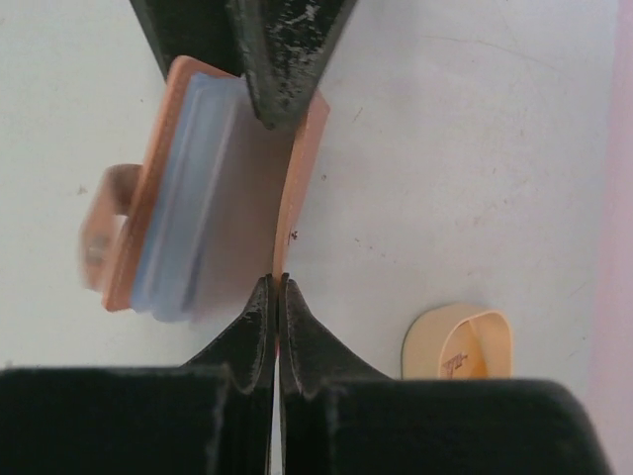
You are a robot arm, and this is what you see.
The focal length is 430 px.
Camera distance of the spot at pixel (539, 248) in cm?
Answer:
~49.7 centimetres.
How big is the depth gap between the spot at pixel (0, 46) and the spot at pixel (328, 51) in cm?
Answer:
~7.2 centimetres.
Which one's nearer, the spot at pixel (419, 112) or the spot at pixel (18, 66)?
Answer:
The spot at pixel (18, 66).
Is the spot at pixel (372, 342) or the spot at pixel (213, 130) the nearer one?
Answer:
The spot at pixel (213, 130).
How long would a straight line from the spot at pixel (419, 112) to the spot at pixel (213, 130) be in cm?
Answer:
~26.2 centimetres.
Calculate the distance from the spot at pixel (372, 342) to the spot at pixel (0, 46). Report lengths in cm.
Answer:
~31.0 centimetres.
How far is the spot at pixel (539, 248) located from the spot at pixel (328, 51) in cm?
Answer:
~45.4 centimetres.
